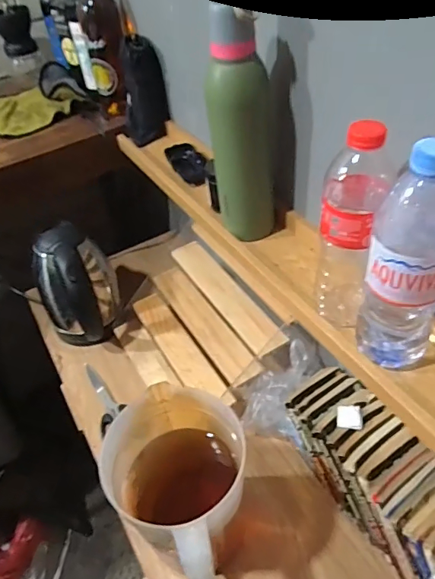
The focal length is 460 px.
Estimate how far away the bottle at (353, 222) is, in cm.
44.6
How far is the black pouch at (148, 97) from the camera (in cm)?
83.3
